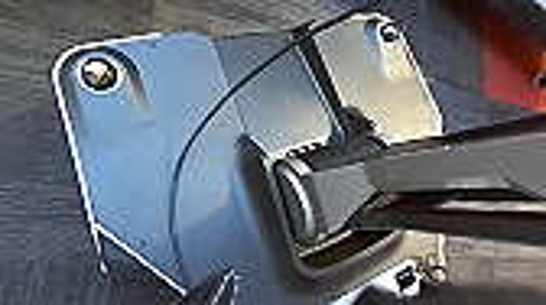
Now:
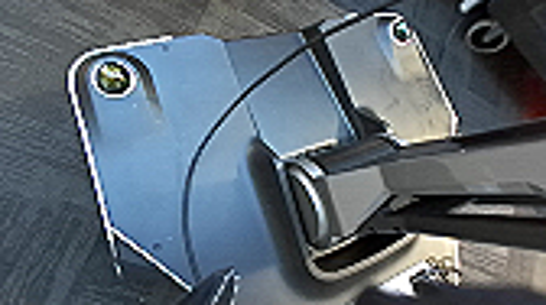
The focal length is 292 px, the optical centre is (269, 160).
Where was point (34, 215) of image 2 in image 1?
[44, 275]
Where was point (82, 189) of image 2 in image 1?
[84, 236]
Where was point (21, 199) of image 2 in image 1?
[25, 264]
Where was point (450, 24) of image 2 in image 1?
out of view
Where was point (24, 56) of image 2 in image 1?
out of view
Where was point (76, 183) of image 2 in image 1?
[75, 232]
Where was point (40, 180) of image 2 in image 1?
[38, 239]
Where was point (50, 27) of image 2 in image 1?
out of view
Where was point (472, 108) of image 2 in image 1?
[435, 50]
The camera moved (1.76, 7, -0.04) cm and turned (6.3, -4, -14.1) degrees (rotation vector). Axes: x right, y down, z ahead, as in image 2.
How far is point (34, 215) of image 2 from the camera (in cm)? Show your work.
Match in image 1: (44, 275)
Lens distortion: small
With the camera's turn undone = (44, 275) rotated by (-6.3, 4, 14.1) degrees = (43, 250)
Disparity in y = 250 - 215 = 35 px
Pixels from centre = 250 - 160 = 90 px
Depth = (focal length * move down - pixels from centre * move ahead) / disparity = (292 * 7 - 90 * (-0.04)) / 35 = (2044 - (-3.6)) / 35 = 2047.6 / 35 = 58.5 cm
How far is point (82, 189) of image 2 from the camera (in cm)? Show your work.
Match in image 1: (84, 236)
Lens distortion: small
With the camera's turn undone = (84, 236) rotated by (-6.3, 4, 14.1) degrees = (91, 222)
Disparity in y = 222 - 189 = 33 px
Pixels from centre = 222 - 160 = 62 px
Depth = (focal length * move down - pixels from centre * move ahead) / disparity = (292 * 7 - 62 * (-0.04)) / 33 = (2044 - (-2.48)) / 33 = 2046.48 / 33 = 62.0 cm
